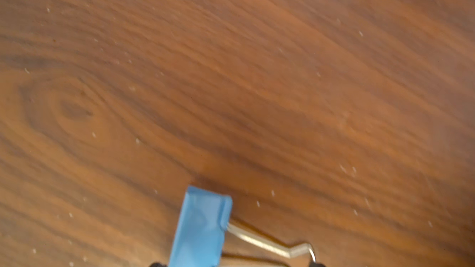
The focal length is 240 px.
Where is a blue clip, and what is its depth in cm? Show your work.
Location: (206, 208)
Opposite edges: (173, 243), (221, 254)
Size in pixels = sqrt((221 - 173)**2 + (254 - 243)**2) = 49 px
True size ~ 2.7 cm
Depth = focal length * true size / size in pixels = 240 * 2.7 / 49 = 13.2 cm
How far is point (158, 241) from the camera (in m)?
0.133
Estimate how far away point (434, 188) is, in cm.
14.3
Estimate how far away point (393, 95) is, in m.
0.145
